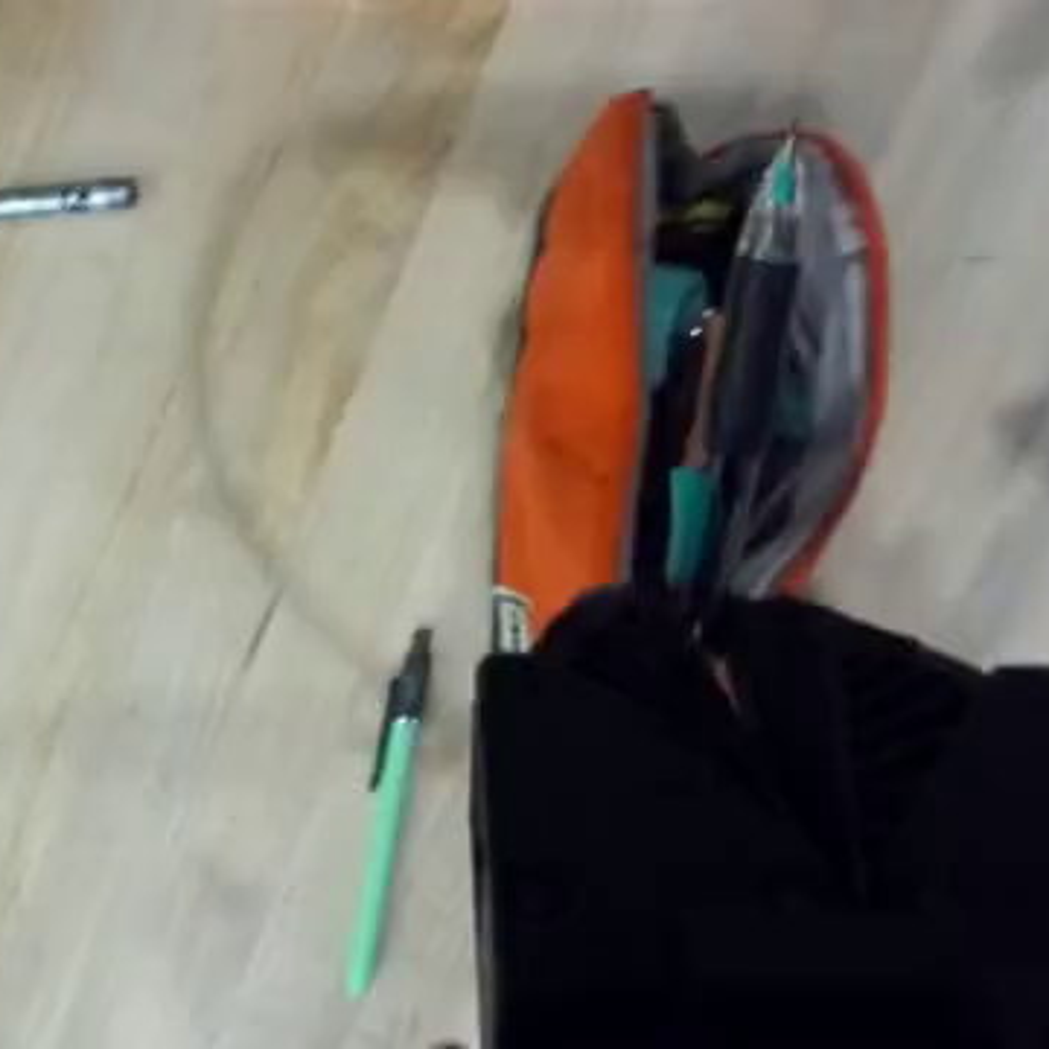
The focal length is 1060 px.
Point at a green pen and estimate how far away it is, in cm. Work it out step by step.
Location: (389, 785)
Edges: (350, 994), (418, 630)
Size in pixels = sqrt((418 - 350)^2 + (994 - 630)^2) = 370 px
Physical size: about 14.8 cm
Depth = focal length * physical size / size in pixels = 1060 * 14.8 / 370 = 42.4 cm
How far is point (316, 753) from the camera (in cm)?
40.4
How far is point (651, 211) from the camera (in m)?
0.281
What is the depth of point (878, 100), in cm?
35.6
